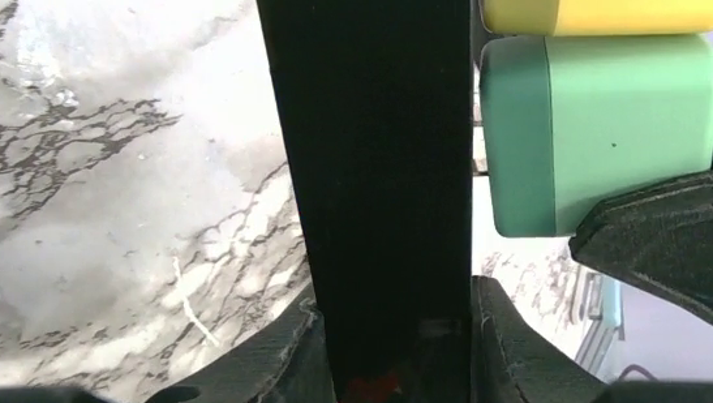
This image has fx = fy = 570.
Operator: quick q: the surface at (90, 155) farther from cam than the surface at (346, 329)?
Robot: Yes.
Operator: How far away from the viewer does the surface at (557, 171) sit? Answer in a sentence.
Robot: The surface at (557, 171) appears at a camera distance of 11.0 centimeters.
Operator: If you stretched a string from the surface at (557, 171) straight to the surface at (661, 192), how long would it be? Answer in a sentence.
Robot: Between the surface at (557, 171) and the surface at (661, 192), the distance is 2.1 centimeters.
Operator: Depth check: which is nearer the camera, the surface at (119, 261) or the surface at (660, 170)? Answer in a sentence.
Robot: Between the surface at (119, 261) and the surface at (660, 170), the one closer to the camera is the surface at (660, 170).
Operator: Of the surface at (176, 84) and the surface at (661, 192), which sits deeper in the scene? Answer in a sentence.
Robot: Of the surface at (176, 84) and the surface at (661, 192), the one sitting further away is the surface at (176, 84).
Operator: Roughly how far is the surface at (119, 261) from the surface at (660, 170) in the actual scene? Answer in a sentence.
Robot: Between the surface at (119, 261) and the surface at (660, 170), the distance is 17.0 centimeters.
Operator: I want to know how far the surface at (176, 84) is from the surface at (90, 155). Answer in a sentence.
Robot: The Euclidean distance from the surface at (176, 84) to the surface at (90, 155) measures 4.2 centimeters.
